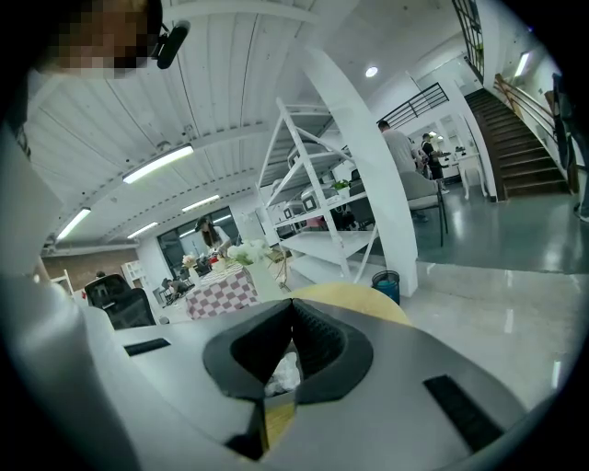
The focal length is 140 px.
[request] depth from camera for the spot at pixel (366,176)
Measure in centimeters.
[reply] Close to 103 cm.
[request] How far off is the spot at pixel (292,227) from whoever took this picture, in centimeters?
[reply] Somewhere near 584 cm.
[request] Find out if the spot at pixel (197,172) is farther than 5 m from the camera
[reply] no
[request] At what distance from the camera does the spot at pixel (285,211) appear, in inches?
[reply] Close to 80 in.
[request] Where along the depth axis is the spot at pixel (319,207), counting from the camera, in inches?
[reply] Looks like 55 in.
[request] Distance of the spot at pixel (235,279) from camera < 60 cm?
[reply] no
